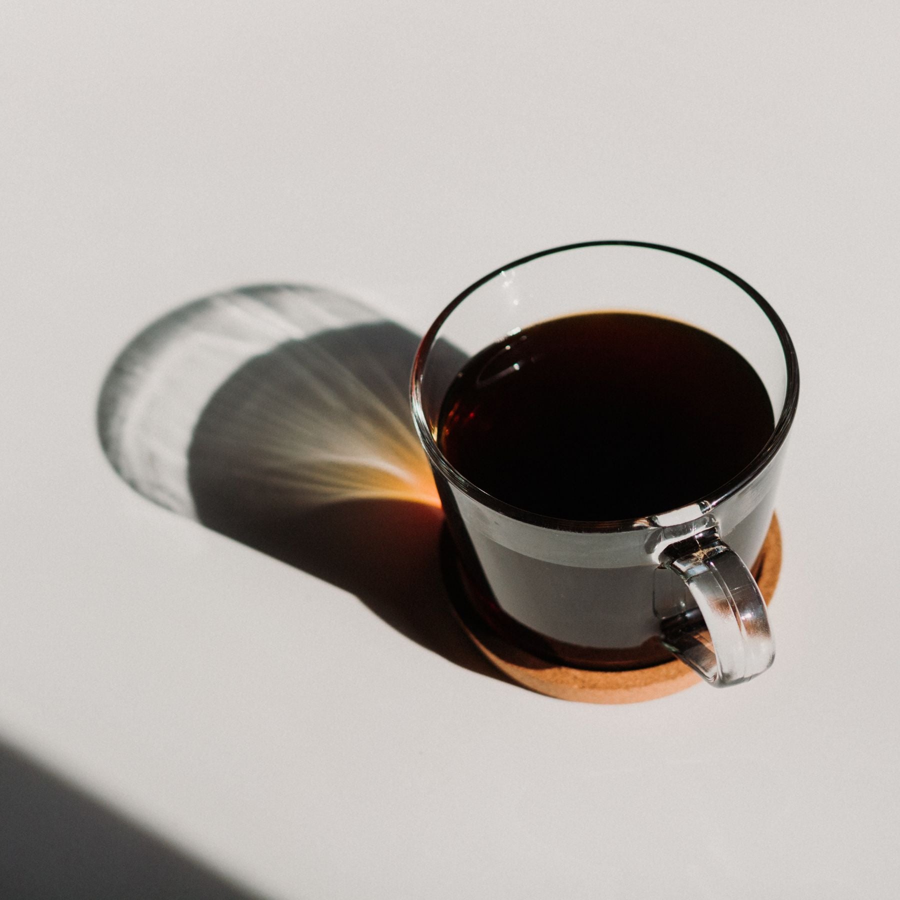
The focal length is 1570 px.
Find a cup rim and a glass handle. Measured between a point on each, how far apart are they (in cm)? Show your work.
Cup rim: at (607, 524), depth ≈ 37.9 cm
Glass handle: at (717, 613), depth ≈ 38.0 cm
Offset across the image ≈ 3.4 cm
Depth offset = 38.0 − 37.9 = 0.1 cm
Total distance = √(offset across the image² + depth offset²) = √(3.4² + 0.1²) = 3.4 cm
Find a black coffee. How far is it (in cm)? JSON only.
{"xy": [606, 418], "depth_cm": 43.7}
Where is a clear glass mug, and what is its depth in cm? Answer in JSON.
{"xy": [649, 551], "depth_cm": 39.2}
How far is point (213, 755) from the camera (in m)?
0.450
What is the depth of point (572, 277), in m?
0.448
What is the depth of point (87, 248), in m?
0.561
